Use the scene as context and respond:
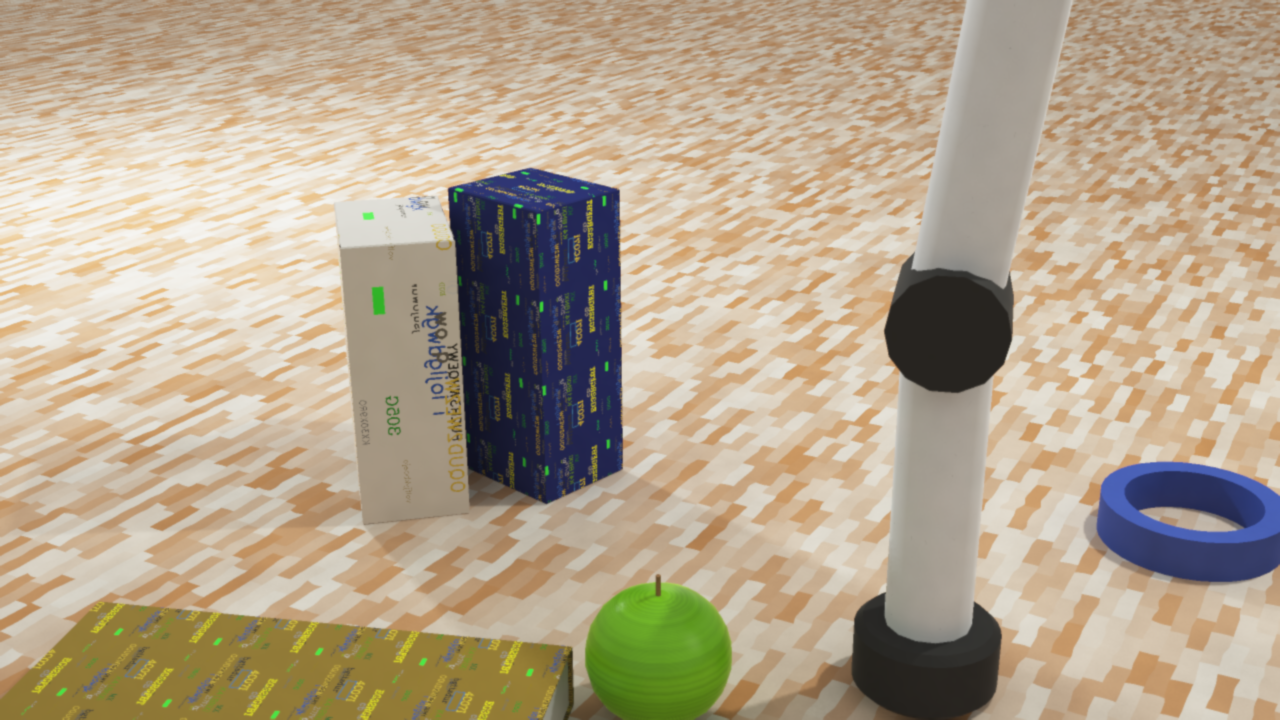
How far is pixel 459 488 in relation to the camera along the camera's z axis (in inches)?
34.44

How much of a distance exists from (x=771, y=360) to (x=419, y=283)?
1.201ft

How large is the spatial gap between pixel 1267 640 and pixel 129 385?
0.773 m

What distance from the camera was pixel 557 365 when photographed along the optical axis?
0.869m

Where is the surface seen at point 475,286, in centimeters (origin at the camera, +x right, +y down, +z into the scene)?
(-9.8, -4.4, 88.2)

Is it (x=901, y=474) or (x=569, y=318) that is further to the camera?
(x=569, y=318)

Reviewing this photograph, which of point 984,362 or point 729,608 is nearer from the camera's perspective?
point 984,362

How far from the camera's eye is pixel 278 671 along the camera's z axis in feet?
2.199

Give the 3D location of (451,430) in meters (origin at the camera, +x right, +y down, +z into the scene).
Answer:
(-0.110, 0.041, 0.860)

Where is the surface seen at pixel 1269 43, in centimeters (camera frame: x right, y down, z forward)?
(102.7, -51.7, 240.6)

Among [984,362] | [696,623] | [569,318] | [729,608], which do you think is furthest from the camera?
[569,318]

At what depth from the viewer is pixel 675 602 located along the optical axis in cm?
66.7

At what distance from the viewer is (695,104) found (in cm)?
198.6

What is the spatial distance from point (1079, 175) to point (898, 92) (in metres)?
0.481

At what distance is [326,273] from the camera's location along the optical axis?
1315 mm

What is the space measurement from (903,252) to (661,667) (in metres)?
0.786

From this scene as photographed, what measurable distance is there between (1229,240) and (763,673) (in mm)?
872

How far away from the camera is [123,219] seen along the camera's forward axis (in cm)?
148.2

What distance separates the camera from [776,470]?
3.068 feet

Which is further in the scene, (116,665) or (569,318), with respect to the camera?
(569,318)

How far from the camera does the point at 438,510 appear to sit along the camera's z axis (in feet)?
2.877

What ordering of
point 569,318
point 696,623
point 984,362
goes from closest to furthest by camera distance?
point 984,362, point 696,623, point 569,318

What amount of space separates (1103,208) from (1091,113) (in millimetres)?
468
